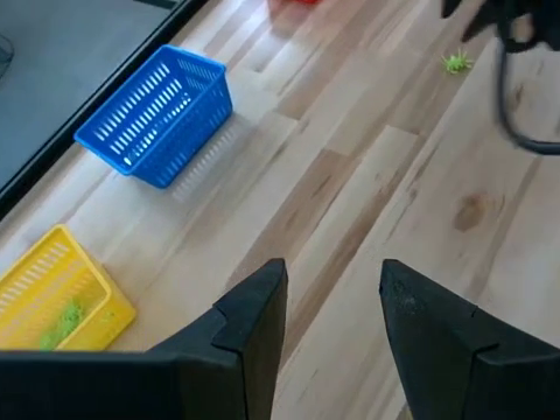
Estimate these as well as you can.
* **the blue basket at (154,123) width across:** 16.4 cm.
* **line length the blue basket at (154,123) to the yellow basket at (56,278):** 21.0 cm.
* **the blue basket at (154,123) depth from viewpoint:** 46.7 cm.
